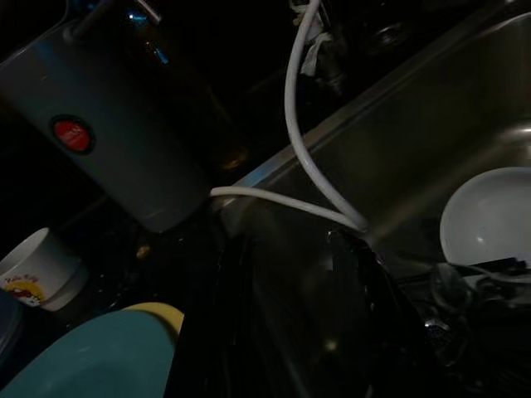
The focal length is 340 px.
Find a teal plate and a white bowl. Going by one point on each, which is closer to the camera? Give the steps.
Teal plate: pixel (117, 356), depth ≈ 26.9 cm
White bowl: pixel (485, 221), depth ≈ 42.6 cm
Compare the depths: 26.9 < 42.6
Answer: teal plate
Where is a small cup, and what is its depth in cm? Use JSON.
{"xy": [41, 273], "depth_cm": 39.0}
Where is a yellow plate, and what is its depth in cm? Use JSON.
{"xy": [161, 310], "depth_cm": 27.3}
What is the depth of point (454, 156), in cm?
51.9
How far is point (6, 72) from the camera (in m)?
0.304
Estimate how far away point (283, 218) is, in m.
0.431
